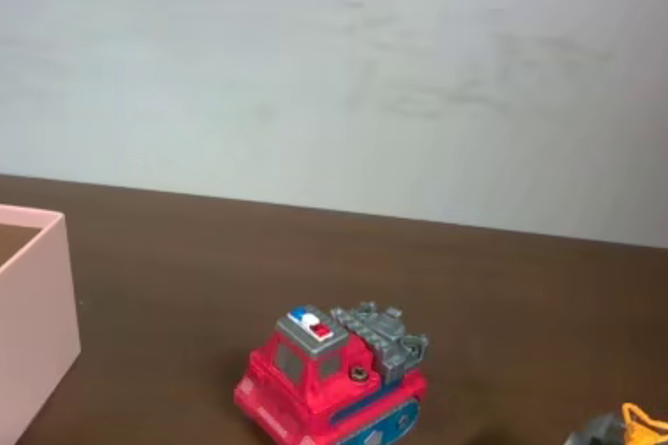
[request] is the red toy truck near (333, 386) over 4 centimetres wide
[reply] Yes.
